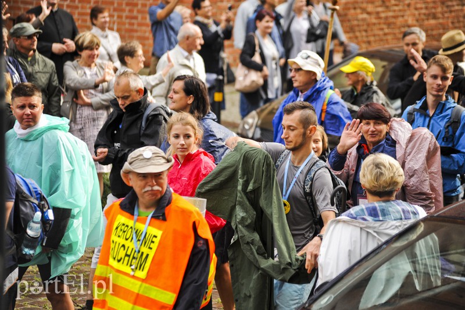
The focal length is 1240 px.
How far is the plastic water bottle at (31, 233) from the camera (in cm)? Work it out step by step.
Opposite edges: (39, 211), (26, 256)
Physical size ≈ 31.7 cm
Size in pixels = √((39 − 26)² + (256 − 211)²) = 47 px
Distance from the camera = focal length × physical size / size in pixels = 1240 × 31.7 / 47 = 836.3 cm
